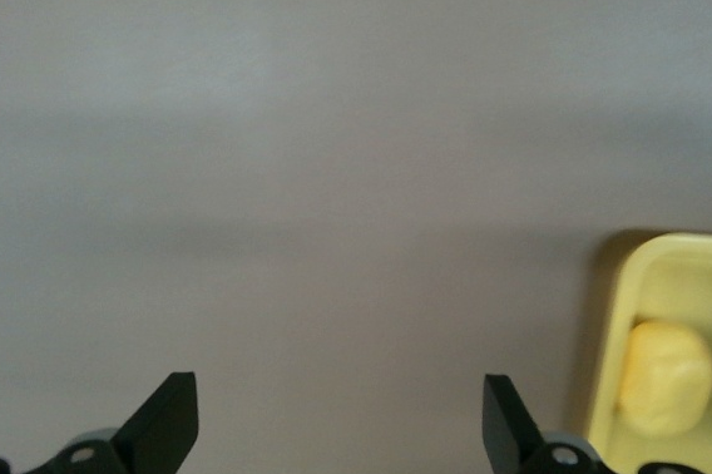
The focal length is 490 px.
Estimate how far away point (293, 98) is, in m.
0.387
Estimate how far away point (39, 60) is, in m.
0.409
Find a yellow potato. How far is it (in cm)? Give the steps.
Pixel: (670, 364)
Edges: (658, 435), (678, 324)
Span in the image = sqrt((678 - 658)^2 + (435 - 324)^2) = 113 px
Physical span ≈ 9.1 cm
Distance = focal length * physical span / span in the image = 490 * 9.1 / 113 = 39.5 cm
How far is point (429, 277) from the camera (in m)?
0.407
